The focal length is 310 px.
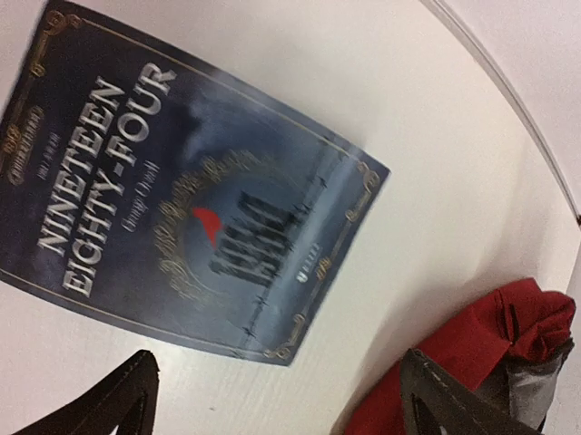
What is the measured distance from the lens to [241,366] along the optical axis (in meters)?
0.194

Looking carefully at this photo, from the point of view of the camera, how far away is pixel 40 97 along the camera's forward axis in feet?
0.350

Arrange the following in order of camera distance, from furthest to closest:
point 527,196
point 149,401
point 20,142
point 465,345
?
point 527,196, point 465,345, point 20,142, point 149,401

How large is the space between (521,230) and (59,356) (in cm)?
49.7

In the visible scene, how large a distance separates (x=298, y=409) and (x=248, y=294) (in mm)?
131

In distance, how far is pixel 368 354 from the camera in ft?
0.787

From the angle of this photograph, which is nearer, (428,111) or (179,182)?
(179,182)

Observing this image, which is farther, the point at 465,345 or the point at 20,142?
the point at 465,345

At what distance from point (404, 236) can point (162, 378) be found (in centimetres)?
20.7

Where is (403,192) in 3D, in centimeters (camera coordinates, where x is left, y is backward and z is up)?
(-9.3, -22.6, 1.5)

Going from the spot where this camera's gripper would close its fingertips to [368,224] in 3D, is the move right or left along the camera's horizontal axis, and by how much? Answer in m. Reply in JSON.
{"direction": "right", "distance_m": 0.061}

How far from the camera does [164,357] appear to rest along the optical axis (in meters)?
0.172

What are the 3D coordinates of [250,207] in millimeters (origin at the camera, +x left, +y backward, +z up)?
(17, -159, 2)

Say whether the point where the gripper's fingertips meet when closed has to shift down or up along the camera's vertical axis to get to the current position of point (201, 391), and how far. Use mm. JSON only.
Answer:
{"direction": "down", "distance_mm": 73}

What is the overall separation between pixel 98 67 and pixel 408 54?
216 millimetres

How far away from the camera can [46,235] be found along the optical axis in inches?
4.80

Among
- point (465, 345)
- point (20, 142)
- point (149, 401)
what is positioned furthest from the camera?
point (465, 345)

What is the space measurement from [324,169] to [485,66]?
0.826 feet

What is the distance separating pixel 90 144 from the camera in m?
0.122

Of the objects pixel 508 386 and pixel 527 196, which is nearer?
pixel 508 386

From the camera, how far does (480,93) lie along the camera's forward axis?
0.254m

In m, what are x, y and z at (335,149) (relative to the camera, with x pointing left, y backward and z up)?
(-0.029, -0.166, 0.034)

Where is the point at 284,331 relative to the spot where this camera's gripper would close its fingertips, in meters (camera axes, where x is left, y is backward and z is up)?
(-0.001, -0.092, -0.024)

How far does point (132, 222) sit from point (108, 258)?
23mm

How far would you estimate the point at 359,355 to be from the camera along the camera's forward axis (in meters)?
0.236

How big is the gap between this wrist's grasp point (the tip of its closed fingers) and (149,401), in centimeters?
4.7

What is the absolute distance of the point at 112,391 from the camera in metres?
0.063
